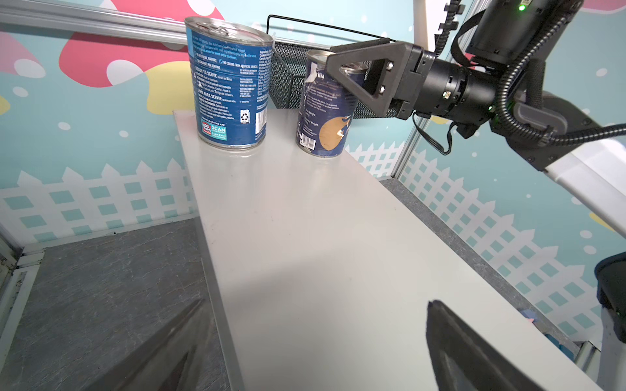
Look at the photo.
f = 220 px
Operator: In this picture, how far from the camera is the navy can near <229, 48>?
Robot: 20.1 cm.
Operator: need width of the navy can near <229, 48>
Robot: 7.6 cm.
